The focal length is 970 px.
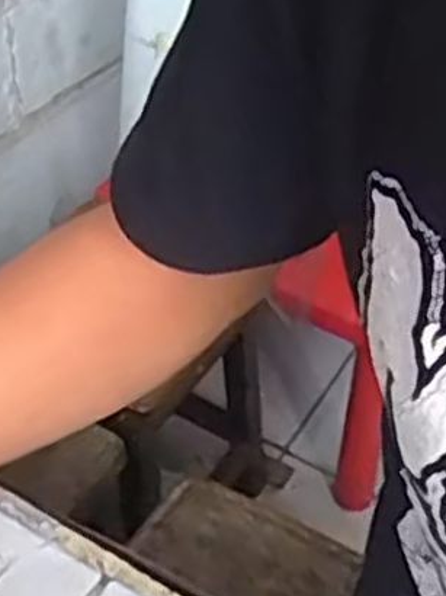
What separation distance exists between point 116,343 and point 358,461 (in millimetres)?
1206

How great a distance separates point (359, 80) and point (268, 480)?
138.9 centimetres

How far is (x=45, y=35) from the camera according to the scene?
1.304m

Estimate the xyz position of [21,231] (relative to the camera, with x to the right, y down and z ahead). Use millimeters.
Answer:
(-299, -96, 1427)

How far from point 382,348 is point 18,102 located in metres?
1.103

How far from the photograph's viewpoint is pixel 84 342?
0.394 meters

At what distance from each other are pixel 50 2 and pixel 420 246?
1136 mm

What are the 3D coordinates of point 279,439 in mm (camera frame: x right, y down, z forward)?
(92, 233, 1710)

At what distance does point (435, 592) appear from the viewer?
0.398 meters

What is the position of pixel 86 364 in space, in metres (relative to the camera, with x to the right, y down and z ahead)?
(-0.055, 0.026, 0.396)

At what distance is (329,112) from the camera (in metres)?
0.274

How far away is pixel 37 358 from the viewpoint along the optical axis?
0.384 meters

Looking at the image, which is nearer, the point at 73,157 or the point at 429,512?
the point at 429,512

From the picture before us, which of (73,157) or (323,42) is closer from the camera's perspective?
(323,42)

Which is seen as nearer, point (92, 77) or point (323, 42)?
point (323, 42)

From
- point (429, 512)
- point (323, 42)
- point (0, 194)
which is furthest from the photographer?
point (0, 194)

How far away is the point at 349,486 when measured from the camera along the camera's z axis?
62.41 inches

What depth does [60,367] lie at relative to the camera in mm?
390

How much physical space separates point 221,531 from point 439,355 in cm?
77.8

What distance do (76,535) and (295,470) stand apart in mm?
1085

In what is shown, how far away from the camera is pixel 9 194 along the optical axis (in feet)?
4.494

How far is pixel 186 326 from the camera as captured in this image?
41.6 cm

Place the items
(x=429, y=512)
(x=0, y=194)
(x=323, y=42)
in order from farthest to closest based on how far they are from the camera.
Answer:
(x=0, y=194), (x=429, y=512), (x=323, y=42)
